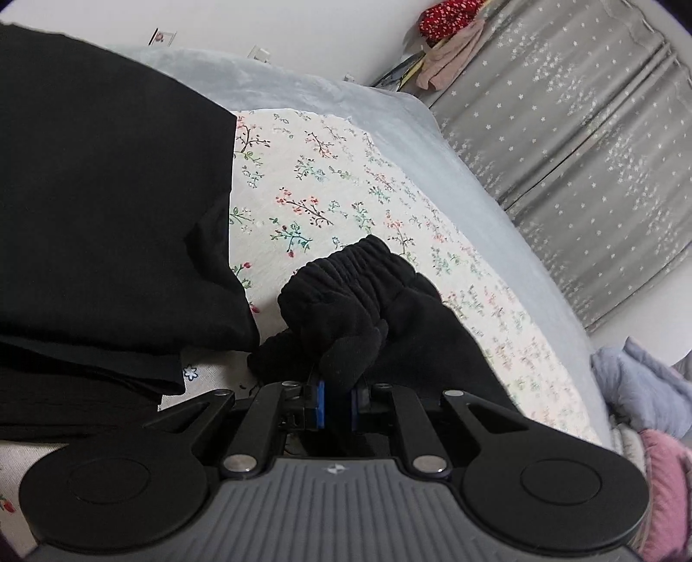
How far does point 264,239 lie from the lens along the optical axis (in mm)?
239

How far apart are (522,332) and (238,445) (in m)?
0.544

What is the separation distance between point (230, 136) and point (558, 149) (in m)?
2.171

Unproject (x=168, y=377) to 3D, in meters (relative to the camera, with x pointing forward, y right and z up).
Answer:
(0.114, -0.067, -0.032)

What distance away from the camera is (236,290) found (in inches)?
6.25

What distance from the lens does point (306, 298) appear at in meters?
0.154

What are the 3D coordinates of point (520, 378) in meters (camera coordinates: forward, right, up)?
(0.393, 0.257, -0.113)

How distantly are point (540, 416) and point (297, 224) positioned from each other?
0.417 metres

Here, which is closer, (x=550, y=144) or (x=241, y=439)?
(x=241, y=439)

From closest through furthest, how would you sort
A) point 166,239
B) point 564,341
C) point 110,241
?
point 110,241 → point 166,239 → point 564,341

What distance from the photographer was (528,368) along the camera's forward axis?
1.420 ft

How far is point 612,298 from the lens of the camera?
171.7 cm

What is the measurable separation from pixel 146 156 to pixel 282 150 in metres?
0.201

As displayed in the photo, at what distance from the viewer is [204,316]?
13.4 centimetres

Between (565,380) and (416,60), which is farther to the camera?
(416,60)

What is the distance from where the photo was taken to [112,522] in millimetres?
37

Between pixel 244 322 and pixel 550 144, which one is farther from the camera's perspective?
pixel 550 144

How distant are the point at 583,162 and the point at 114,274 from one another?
7.732 feet

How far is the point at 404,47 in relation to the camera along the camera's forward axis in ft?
5.580

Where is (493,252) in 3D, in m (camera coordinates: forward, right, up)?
(0.649, 0.344, 0.099)

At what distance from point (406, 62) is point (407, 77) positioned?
0.112 meters

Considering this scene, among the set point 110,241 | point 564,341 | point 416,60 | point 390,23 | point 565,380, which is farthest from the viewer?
point 416,60

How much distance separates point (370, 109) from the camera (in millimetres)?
733
